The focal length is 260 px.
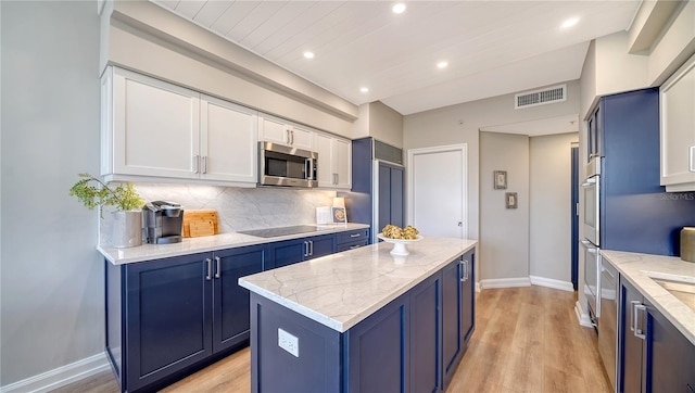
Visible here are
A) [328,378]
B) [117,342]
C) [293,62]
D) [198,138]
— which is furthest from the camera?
[293,62]

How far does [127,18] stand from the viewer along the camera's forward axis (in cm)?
182

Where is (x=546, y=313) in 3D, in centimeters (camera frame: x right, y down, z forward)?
(235, 138, 307)

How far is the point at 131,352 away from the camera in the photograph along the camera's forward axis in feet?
5.48

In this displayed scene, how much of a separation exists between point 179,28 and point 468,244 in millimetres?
2902

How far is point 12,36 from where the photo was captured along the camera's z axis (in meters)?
1.72

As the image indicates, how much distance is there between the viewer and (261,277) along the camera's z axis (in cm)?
134

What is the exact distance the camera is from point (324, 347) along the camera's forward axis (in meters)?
0.96

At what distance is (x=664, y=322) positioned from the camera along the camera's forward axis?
1101 mm

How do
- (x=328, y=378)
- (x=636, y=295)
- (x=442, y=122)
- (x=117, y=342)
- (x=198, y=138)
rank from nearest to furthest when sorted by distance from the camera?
1. (x=328, y=378)
2. (x=636, y=295)
3. (x=117, y=342)
4. (x=198, y=138)
5. (x=442, y=122)

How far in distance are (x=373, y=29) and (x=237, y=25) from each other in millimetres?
1111

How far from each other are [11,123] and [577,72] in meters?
5.03

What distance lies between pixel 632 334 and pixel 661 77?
1729mm

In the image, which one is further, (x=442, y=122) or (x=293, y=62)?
(x=442, y=122)

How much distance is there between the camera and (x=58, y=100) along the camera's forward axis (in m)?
1.87

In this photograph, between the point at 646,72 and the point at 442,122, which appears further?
the point at 442,122

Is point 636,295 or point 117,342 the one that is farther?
point 117,342

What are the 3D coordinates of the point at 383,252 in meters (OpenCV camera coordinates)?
(0.27, 0.42, 1.97)

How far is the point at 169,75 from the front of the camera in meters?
2.06

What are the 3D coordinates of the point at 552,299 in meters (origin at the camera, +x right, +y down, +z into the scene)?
(2.76, 1.38, 3.51)

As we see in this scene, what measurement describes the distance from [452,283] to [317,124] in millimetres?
2419

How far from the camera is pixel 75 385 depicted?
1.85 meters

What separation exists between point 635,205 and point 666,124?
59 cm
